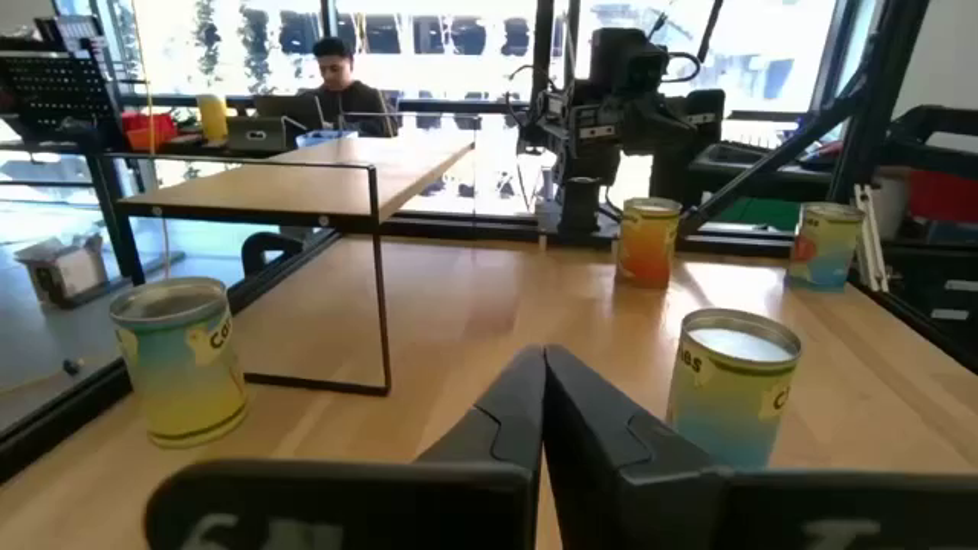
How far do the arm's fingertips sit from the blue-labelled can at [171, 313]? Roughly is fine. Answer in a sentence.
The fingertips are 32 cm from the blue-labelled can at [171, 313].

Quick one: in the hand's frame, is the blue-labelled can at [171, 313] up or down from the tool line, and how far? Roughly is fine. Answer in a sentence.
In the end effector's frame, the vertical correction needed to align with the blue-labelled can at [171, 313] is 8 cm down.

